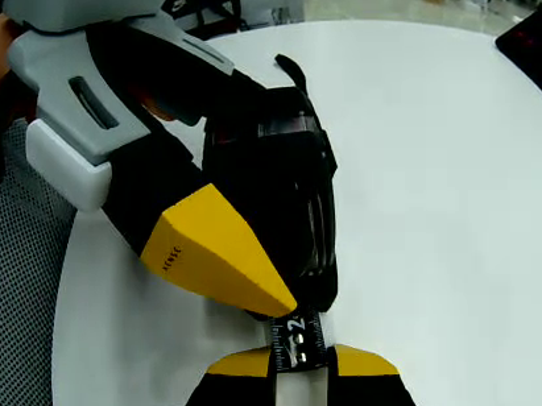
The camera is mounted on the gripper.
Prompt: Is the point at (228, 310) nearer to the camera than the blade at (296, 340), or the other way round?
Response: blade at (296, 340)

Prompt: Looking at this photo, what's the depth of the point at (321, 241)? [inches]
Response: 4

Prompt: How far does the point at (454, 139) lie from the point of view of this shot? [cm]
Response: 19

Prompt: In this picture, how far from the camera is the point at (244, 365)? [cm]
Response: 8

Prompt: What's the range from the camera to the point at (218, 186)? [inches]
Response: 3

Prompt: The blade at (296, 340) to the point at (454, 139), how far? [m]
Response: 0.20

